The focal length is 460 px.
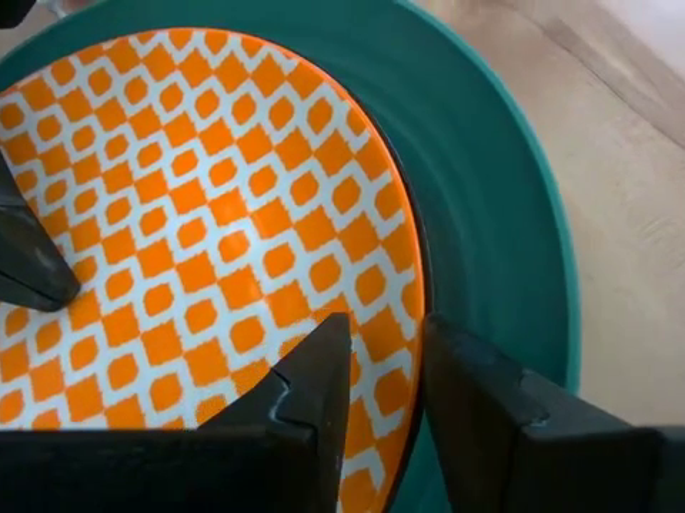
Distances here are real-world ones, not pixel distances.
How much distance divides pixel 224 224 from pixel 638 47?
0.15 metres

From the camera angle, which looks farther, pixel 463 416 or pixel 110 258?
pixel 110 258

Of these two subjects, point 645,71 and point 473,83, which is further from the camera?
point 645,71

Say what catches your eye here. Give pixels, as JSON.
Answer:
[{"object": "teal plate", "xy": [500, 214]}]

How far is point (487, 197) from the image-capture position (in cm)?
13.0

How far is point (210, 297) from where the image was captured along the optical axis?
142mm

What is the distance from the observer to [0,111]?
0.16 meters

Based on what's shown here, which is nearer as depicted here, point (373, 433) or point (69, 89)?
point (373, 433)

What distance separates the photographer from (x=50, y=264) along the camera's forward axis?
147mm

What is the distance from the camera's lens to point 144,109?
0.16 m

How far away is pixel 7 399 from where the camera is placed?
0.15 metres

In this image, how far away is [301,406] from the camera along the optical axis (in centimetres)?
6.3

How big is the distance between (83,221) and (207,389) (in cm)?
7.4

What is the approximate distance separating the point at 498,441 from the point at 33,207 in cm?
16.5

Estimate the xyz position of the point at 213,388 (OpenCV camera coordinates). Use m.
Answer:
(-0.037, 0.038, 0.135)

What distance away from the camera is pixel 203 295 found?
5.62 inches

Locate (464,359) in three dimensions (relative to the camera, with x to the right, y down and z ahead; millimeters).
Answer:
(21, 18, 78)

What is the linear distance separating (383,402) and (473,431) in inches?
1.48
